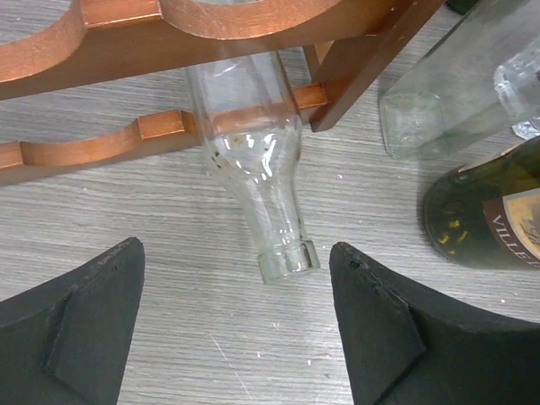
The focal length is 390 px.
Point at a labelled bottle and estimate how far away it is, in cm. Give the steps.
Pixel: (248, 120)
Endpoints: (216, 178), (298, 159)
Span in pixels = √((298 − 216)² + (178 − 159)²) = 84 px
True span ≈ 4.4 cm
Depth = focal length × true span ÷ span in pixels = 390 × 4.4 ÷ 84 = 20.4 cm
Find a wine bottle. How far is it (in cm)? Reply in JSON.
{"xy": [521, 210], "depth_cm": 18.5}
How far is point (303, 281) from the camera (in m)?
0.267
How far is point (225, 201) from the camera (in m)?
0.271
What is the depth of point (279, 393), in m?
0.254
